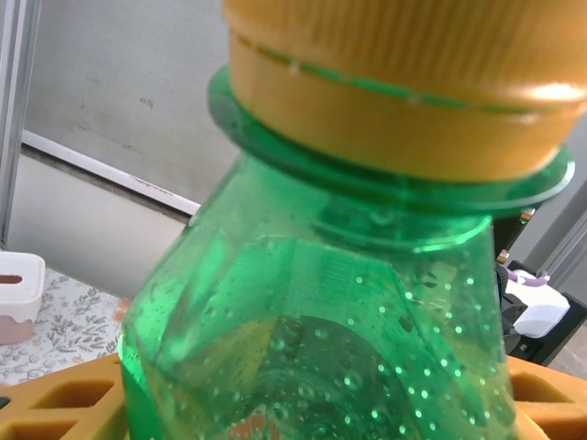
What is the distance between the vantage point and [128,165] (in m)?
0.743

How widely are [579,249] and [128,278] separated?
0.921m

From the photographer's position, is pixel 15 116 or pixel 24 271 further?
pixel 15 116

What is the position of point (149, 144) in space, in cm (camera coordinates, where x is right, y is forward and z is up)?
(-28.6, 72.3, 14.9)

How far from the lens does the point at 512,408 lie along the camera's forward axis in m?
0.060

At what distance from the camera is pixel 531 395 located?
2.75 inches

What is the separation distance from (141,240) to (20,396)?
81.4 centimetres

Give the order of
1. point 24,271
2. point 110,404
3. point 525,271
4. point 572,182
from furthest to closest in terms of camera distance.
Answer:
point 572,182 > point 24,271 > point 525,271 > point 110,404

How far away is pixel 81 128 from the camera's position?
723 millimetres

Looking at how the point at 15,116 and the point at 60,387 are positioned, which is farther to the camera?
the point at 15,116

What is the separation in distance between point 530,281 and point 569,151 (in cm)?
41.5

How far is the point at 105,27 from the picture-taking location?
65.3 centimetres

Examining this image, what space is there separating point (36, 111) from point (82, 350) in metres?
0.476

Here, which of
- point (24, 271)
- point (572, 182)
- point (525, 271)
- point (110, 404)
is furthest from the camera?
point (572, 182)

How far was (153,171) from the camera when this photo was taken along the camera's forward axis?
2.438 feet

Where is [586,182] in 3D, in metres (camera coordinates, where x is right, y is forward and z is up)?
(0.518, 0.653, 0.067)

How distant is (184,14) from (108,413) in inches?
28.06

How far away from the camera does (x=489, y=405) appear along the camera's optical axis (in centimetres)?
6.1

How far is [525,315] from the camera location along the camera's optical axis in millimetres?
344

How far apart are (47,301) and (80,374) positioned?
2.326 feet

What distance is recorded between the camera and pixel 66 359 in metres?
0.570

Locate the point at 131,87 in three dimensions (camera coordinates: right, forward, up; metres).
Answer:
(-0.306, 0.686, 0.250)

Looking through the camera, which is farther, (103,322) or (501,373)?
(103,322)
